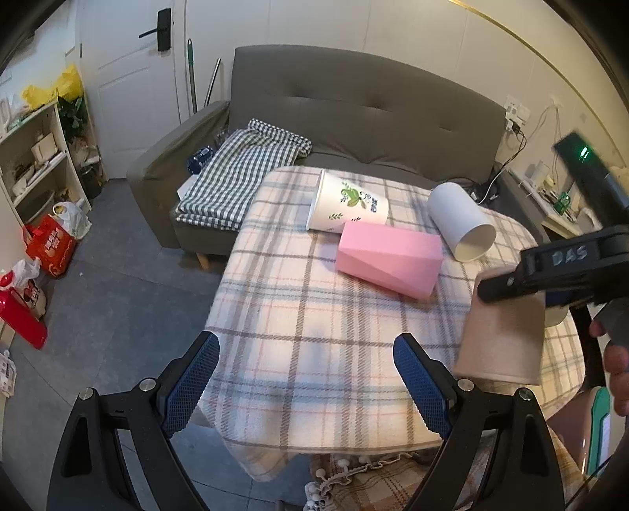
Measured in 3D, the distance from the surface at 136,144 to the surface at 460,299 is 1658 mm.
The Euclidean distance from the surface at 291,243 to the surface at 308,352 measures 125 mm.
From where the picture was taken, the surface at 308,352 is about 190 mm away.
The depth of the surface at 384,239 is 208 mm.
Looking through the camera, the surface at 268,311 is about 211 mm away.
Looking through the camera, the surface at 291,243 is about 266 mm away.
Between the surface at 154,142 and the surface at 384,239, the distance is 1445 mm.
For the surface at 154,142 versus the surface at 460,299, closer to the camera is the surface at 460,299.
